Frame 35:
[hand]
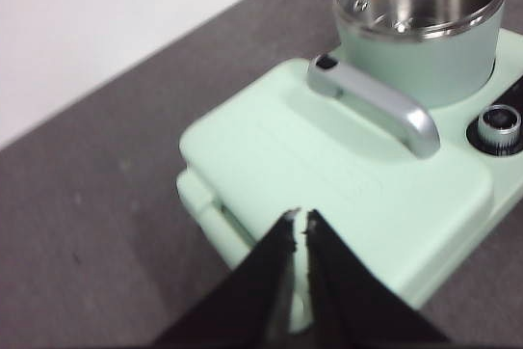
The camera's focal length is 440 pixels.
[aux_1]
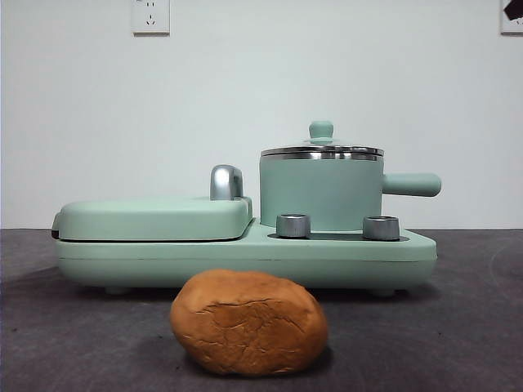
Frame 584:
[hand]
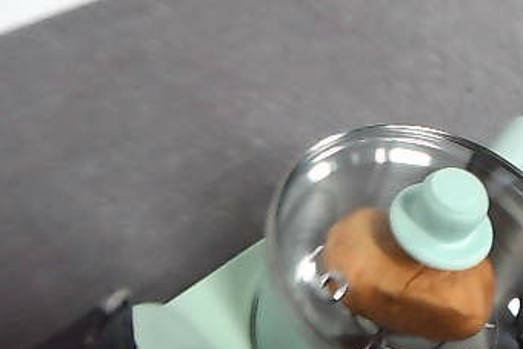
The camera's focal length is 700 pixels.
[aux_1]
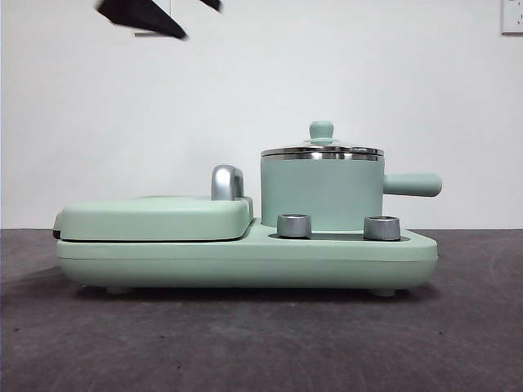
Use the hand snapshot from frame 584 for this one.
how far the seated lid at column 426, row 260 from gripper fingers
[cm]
about 19.6 cm

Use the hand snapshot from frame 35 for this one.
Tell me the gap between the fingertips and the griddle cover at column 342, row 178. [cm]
about 22.9 cm

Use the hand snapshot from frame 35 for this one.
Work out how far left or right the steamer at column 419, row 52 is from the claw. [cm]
right: 10.1 cm

